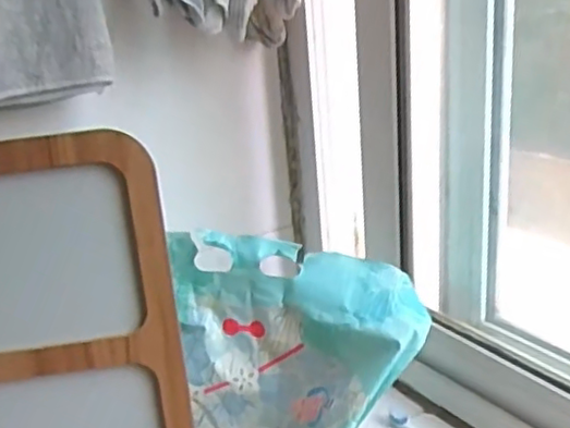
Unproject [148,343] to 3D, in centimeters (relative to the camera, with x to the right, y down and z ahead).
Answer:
(-12.8, 12.3, 65.8)

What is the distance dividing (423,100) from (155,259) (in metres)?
0.31

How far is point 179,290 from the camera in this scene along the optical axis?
0.75 m

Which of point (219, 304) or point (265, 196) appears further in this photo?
point (265, 196)

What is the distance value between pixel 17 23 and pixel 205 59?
0.20 m

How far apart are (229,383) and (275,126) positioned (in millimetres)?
305

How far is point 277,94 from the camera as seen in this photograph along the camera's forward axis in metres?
0.84

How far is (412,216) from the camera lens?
2.500 ft

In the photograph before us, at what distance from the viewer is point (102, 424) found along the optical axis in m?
0.67

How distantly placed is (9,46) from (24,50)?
0.047 ft

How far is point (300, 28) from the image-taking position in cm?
78.9

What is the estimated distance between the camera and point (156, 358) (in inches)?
25.93

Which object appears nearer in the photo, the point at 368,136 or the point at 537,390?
the point at 537,390

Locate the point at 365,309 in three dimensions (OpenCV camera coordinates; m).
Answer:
(0.079, 0.095, 0.694)

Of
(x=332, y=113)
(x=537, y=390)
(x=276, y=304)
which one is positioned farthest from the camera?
(x=332, y=113)

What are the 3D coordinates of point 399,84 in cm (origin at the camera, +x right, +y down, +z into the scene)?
(11.2, -12.5, 71.1)

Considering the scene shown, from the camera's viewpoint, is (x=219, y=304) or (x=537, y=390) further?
(x=219, y=304)

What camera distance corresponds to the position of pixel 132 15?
2.350ft

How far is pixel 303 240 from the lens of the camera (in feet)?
2.98

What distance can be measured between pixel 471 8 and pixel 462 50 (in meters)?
0.04

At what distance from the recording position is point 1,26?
1.989 ft

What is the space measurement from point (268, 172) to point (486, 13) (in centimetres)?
31.7

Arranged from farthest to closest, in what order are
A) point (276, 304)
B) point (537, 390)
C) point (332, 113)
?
point (332, 113) > point (276, 304) > point (537, 390)
